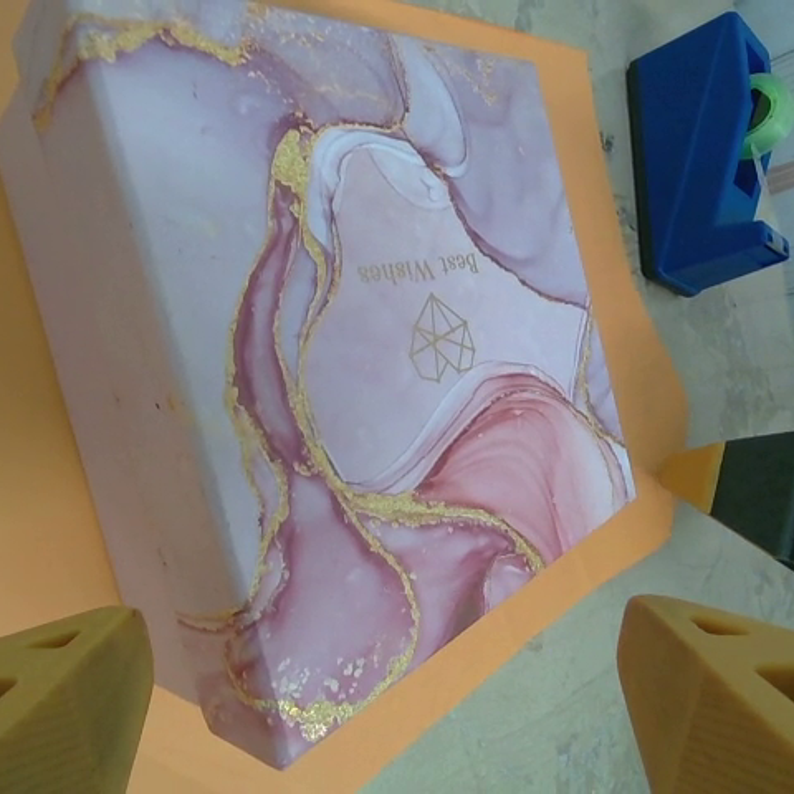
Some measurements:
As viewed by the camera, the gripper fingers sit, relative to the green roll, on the left.
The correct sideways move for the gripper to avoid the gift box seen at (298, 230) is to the right.
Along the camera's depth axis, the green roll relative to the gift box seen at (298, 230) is farther.
